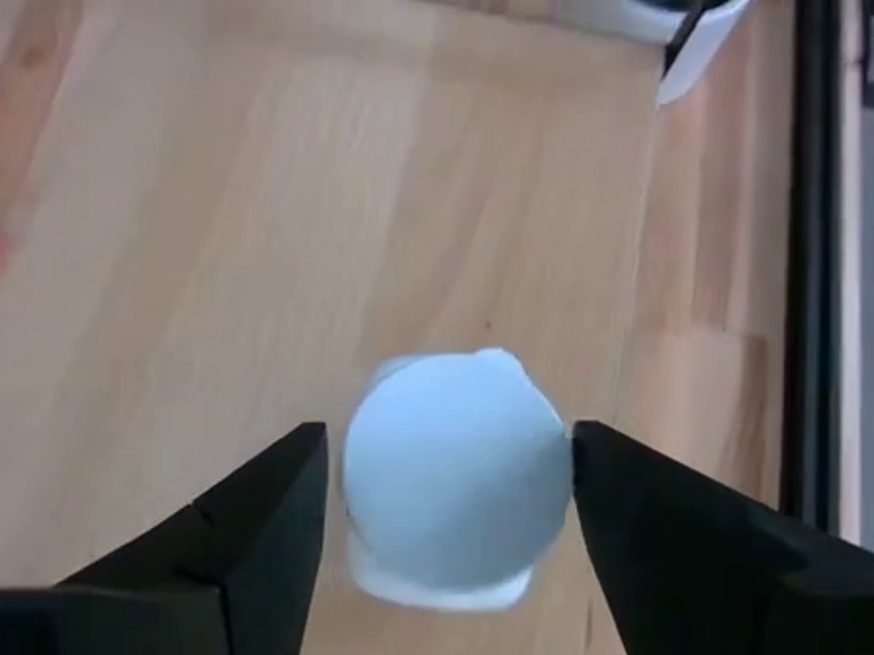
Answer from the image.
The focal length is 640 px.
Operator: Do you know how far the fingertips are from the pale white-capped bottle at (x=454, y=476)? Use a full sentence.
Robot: Right now, the pale white-capped bottle at (x=454, y=476) is 0.7 centimetres from the gripper tips.
